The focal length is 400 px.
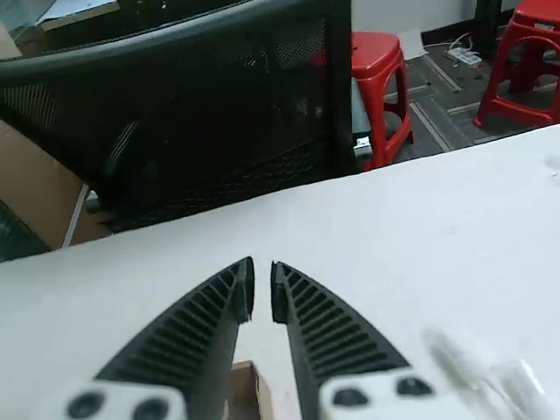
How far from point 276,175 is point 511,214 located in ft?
1.20

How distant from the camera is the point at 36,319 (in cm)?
44.0

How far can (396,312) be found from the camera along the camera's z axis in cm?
35.9

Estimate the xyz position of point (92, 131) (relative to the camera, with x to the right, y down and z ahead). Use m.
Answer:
(-0.245, -0.098, 0.535)

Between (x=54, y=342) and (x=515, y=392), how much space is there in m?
0.43

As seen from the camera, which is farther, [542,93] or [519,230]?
[542,93]

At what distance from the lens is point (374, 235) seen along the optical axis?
1.393 ft

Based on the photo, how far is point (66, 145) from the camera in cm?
54.9

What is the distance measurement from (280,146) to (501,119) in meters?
1.32

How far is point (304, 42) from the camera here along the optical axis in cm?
47.1

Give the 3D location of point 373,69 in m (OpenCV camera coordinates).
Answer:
(0.300, -0.413, 1.220)

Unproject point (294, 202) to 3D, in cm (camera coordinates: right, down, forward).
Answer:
(2.4, -0.2, 48.8)

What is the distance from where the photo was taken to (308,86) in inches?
21.32

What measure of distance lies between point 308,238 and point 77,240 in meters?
0.80

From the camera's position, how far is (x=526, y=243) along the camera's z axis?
1.227 ft

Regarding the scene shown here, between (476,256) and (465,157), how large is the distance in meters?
0.14

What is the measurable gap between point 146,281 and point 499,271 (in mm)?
359

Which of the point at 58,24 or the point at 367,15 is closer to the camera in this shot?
the point at 58,24

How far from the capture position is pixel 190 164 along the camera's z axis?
621mm

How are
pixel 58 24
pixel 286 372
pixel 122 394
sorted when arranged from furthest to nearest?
pixel 58 24 > pixel 286 372 > pixel 122 394

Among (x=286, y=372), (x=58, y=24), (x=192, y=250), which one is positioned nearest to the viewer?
(x=286, y=372)

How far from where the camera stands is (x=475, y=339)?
0.32 metres

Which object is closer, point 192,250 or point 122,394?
point 122,394
